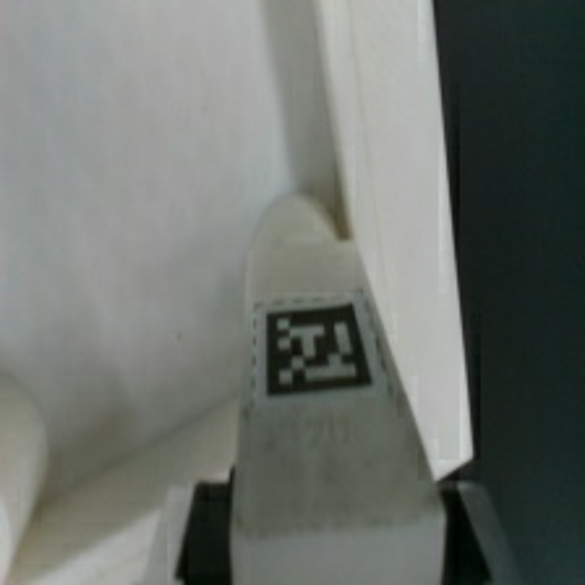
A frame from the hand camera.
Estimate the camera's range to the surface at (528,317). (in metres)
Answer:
~0.159 metres
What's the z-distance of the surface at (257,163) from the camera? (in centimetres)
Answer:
~13.8 centimetres
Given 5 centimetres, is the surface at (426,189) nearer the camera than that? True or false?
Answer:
false
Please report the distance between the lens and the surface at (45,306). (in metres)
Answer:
~0.144 metres
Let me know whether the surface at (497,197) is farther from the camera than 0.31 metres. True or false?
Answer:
false
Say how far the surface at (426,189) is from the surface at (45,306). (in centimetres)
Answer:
~12.9 centimetres
